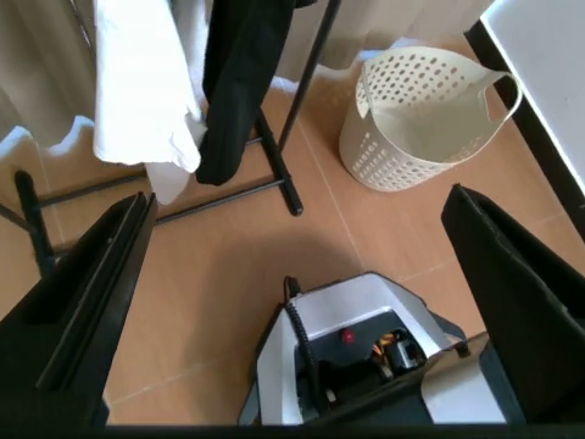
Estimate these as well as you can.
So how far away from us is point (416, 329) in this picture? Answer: 101.2 cm.
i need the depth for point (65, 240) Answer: 117.1 cm.
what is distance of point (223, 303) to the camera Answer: 119.2 cm.
